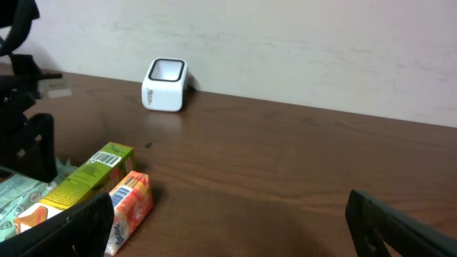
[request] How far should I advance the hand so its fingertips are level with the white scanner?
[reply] Roughly 40.4 centimetres.
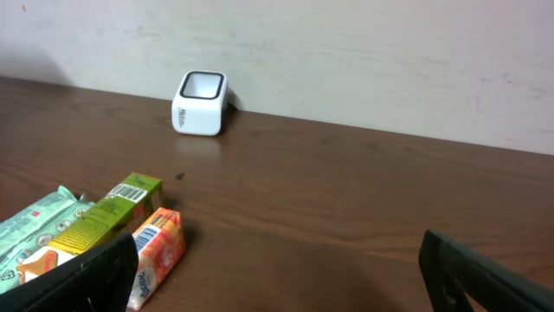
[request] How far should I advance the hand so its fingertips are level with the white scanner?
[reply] Roughly 40.3 centimetres.
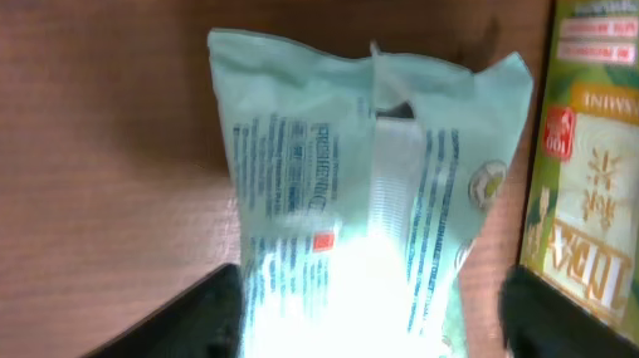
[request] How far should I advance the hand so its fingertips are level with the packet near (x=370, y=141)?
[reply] Roughly 1.0 centimetres.
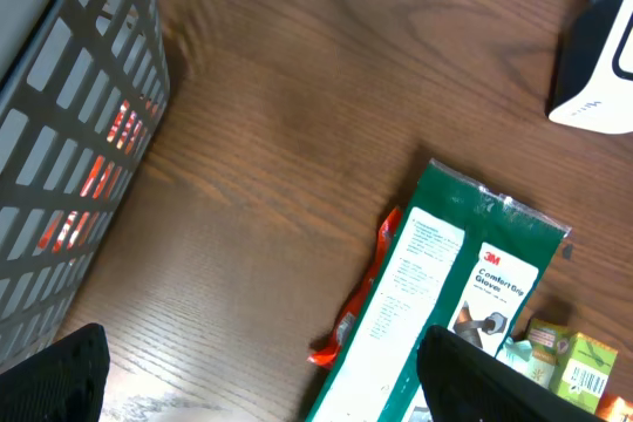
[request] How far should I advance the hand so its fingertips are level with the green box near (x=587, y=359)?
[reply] Roughly 16.2 centimetres.
